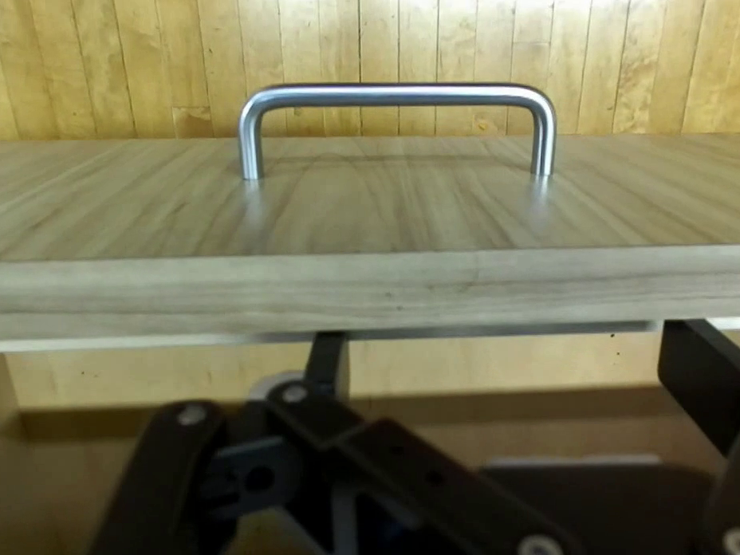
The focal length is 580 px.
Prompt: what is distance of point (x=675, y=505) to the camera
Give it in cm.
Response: Somewhere near 8.6 centimeters.

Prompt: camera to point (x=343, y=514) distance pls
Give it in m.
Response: Around 0.100 meters.

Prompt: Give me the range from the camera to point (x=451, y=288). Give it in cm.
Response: Roughly 14.4 centimeters.

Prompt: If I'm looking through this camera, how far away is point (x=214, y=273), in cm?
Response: 14.3 centimeters or so.

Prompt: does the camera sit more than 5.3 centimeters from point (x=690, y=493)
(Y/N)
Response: Y

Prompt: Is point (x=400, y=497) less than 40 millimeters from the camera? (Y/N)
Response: N

